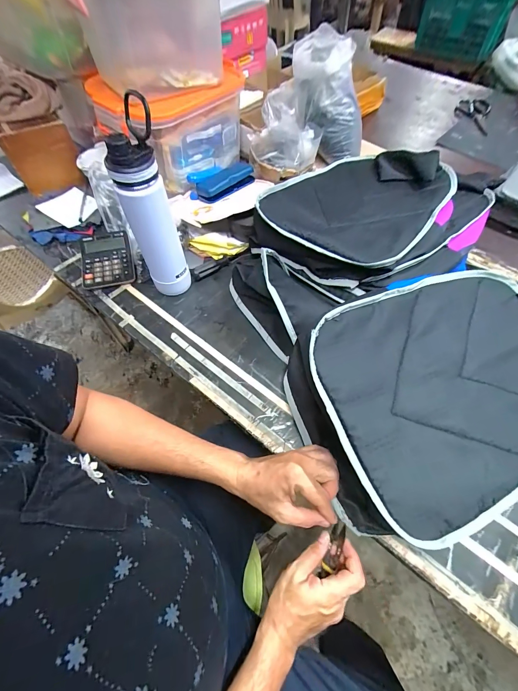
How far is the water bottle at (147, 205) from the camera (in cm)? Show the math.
Opposite edges: (125, 92), (175, 295)
Real size ≈ 36.0 cm
Size in the image = √((175 − 125)² + (295 − 92)²) = 209 px
Focal length ≈ 290 px
Depth = focal length × real size / size in the image = 290 × 36.0 / 209 = 50.0 cm
